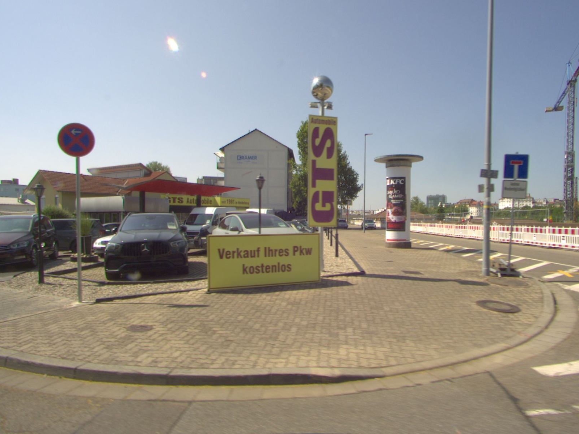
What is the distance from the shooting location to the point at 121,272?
894cm

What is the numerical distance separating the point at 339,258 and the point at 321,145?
168 inches

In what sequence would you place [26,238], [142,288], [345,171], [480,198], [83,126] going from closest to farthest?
[83,126] < [142,288] < [480,198] < [26,238] < [345,171]

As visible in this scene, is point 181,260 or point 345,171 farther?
point 345,171

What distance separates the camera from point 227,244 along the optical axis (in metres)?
7.22

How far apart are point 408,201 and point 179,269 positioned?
11.7m

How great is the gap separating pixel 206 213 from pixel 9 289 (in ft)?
55.3

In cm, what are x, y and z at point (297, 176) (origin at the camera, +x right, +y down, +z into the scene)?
(135, -606, 5519)

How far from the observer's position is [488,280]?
8118 millimetres

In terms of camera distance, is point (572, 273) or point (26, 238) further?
point (26, 238)

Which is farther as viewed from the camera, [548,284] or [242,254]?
[548,284]

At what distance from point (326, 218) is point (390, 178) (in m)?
9.74

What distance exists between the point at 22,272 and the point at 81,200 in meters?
27.4

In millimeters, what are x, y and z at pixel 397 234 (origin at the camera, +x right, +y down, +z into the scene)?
(5264, 841, 17003)

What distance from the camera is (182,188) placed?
27584 mm

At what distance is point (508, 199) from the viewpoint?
8.55 m

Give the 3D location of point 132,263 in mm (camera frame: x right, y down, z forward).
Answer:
(-3741, 1084, 8766)

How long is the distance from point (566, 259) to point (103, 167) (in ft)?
177

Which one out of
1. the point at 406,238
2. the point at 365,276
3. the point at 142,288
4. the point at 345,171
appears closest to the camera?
the point at 142,288

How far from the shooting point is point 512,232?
2033 centimetres

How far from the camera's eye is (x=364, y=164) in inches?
1466

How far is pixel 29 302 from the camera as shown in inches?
274

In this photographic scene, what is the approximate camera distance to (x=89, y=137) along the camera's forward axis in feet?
22.3
